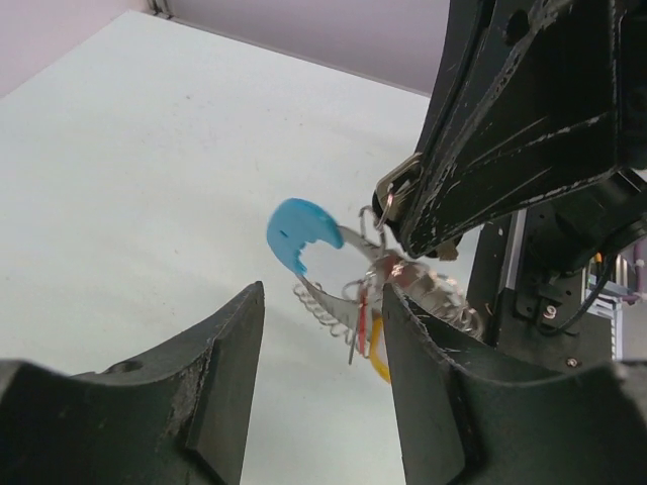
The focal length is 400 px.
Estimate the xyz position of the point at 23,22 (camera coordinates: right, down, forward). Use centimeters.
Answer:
(-44.6, -32.8, 57.7)

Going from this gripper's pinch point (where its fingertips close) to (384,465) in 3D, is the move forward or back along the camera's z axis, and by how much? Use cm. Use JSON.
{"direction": "forward", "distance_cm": 19.2}

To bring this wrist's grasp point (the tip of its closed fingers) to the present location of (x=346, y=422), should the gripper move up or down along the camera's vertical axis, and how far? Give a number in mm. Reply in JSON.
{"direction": "down", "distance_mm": 144}

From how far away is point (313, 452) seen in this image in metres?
0.34

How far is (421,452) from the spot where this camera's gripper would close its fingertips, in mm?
69

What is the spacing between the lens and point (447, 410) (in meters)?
0.07

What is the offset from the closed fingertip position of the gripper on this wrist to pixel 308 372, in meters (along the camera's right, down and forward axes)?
(-0.016, 0.105, 0.233)

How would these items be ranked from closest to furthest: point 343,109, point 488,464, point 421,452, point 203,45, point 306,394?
point 488,464 < point 421,452 < point 306,394 < point 343,109 < point 203,45

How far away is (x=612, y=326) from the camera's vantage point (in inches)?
16.76

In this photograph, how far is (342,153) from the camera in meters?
0.55

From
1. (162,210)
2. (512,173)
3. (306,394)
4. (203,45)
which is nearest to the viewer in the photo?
(512,173)

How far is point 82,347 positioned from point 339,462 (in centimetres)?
26.8

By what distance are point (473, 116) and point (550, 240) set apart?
1.191 ft

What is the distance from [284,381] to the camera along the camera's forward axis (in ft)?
1.23

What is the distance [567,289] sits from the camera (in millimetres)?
436

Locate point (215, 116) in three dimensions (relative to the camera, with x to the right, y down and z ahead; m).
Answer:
(-0.164, -0.190, 0.580)

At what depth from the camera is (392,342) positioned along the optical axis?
0.439ft

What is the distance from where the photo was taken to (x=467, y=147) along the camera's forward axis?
0.13m

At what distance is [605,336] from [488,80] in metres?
0.41

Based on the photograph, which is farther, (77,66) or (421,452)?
(77,66)

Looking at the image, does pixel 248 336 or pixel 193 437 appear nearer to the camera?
pixel 193 437

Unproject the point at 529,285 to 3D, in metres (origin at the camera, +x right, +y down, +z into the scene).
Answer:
(0.224, 0.044, 0.435)

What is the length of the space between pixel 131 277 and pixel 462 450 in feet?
1.42

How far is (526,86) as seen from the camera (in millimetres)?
124

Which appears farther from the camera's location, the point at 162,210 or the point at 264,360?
the point at 162,210

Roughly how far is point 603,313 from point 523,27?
1.404 feet

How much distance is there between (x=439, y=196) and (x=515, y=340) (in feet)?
1.08
